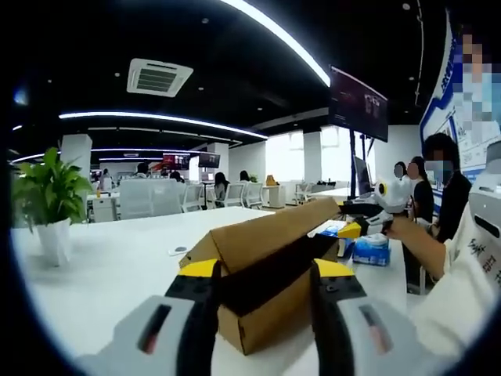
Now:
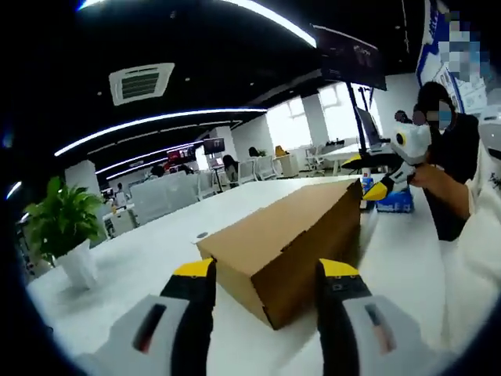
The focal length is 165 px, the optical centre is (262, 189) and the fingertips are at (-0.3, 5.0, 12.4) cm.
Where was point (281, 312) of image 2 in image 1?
[255, 336]
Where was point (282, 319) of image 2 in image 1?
[254, 343]
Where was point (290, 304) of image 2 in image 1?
[265, 328]
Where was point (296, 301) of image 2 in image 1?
[272, 326]
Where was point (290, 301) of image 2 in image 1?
[266, 325]
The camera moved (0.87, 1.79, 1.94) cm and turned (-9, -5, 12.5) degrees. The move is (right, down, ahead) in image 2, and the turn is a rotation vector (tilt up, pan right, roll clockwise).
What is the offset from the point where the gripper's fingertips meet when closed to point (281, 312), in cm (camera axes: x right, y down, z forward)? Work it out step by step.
Same point in image 1: (255, 336)
Lens distortion: too large to triangulate
Depth by eye ~ 15.1 cm
Right of the camera ~ 2.2 cm
Down from the camera ~ 14.3 cm
Offset = (right, down, depth) - fingertips = (2.2, 14.3, 15.1) - (-0.3, 5.0, 12.4) = (2.5, 9.3, 2.7) cm
Would closing now pinch that exact spot? no
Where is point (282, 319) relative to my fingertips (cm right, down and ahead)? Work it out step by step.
Same point in image 1: (254, 343)
Lens distortion: too large to triangulate
Depth by eye ~ 15.3 cm
Right of the camera ~ 2.4 cm
Down from the camera ~ 15.7 cm
Offset = (right, down, depth) - fingertips = (2.4, 15.7, 15.3) - (-0.3, 5.0, 12.4) = (2.7, 10.7, 2.9) cm
Would closing now pinch that exact spot? no
